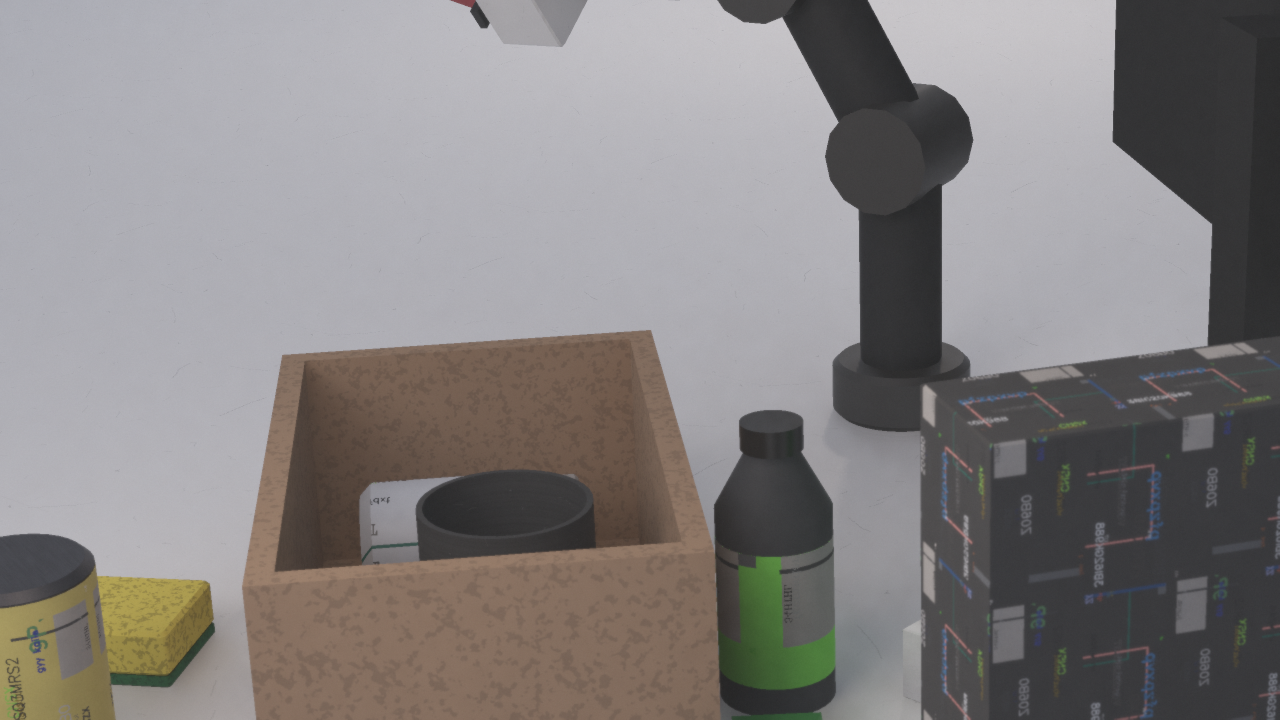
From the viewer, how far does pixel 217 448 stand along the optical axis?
1.48m

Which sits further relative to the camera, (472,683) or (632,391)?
(632,391)

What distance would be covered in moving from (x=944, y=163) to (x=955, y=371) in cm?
13.1

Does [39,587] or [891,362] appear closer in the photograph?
[39,587]

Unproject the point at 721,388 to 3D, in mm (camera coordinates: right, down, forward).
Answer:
(53, 19, 1546)

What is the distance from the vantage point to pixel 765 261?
180.8 centimetres

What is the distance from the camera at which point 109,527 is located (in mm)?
1369

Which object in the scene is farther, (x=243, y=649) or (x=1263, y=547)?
(x=243, y=649)

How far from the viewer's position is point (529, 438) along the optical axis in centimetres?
129.0

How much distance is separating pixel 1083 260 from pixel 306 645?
0.93 meters

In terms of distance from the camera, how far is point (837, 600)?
123.5 cm

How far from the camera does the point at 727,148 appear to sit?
2.14 metres

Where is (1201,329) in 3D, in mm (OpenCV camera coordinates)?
(384, -21, 1616)

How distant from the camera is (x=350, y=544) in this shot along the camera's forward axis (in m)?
1.30

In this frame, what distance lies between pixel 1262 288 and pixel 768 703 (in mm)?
345

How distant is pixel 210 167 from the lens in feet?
7.07

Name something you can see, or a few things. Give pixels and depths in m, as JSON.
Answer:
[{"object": "bottle", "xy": [775, 574], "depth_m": 1.092}]

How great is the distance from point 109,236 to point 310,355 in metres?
0.73
